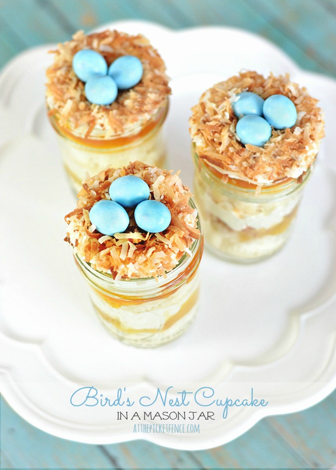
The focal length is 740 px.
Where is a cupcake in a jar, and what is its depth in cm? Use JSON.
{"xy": [252, 161], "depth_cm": 41.4}
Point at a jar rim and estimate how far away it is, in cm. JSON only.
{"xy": [148, 280], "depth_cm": 38.7}
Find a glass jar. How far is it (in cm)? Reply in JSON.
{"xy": [147, 301], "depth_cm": 40.3}
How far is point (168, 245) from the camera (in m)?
0.384
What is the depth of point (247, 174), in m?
0.413
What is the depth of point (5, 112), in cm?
54.0
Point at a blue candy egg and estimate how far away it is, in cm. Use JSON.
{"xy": [129, 191], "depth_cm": 38.9}
